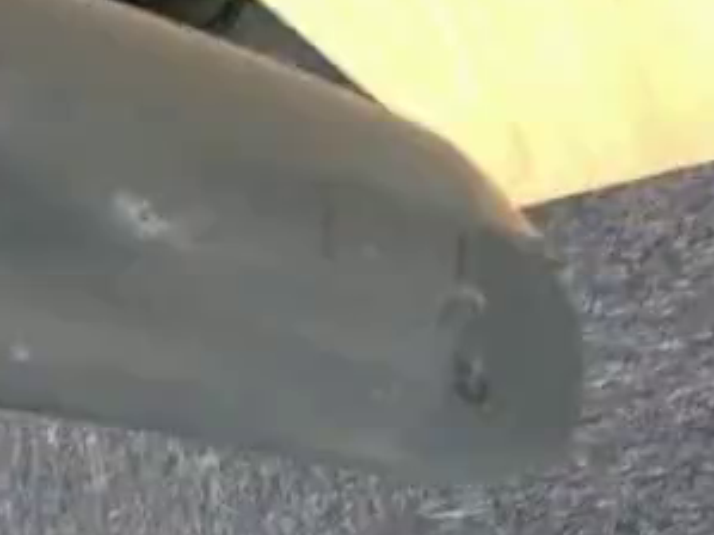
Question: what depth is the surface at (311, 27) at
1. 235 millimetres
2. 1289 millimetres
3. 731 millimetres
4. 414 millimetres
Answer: 4

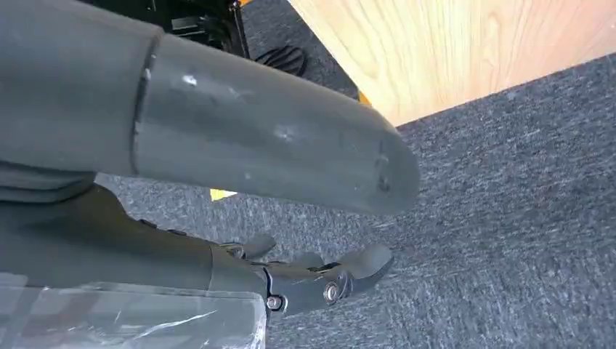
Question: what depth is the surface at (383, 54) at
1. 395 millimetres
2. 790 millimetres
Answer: 1

